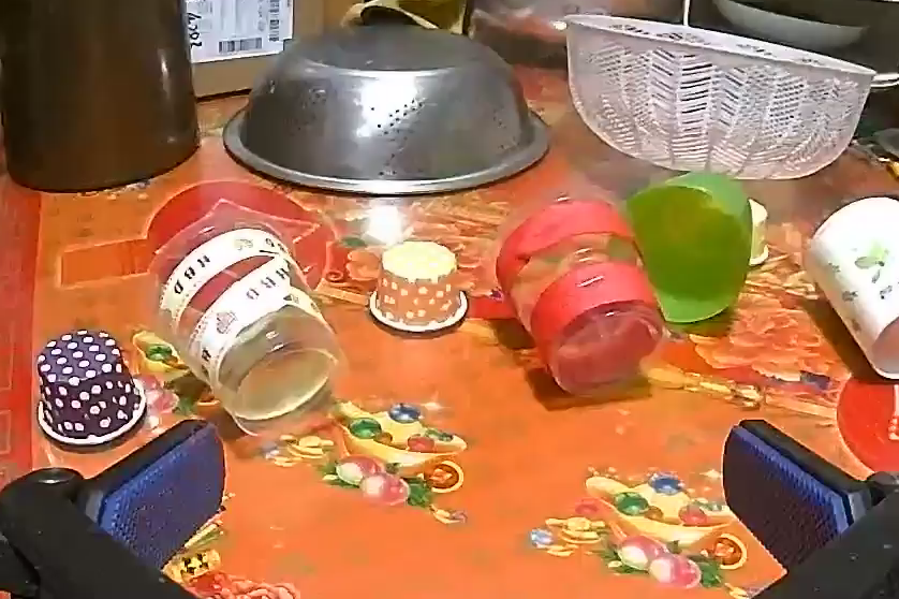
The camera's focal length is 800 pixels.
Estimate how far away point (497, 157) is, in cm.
57.1
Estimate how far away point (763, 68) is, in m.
0.485
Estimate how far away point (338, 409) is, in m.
0.338
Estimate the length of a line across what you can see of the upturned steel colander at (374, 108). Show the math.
True span: about 21.4 cm
Opposite edges: (245, 108), (527, 108)
Span in the image = 527 - 245 = 282 px
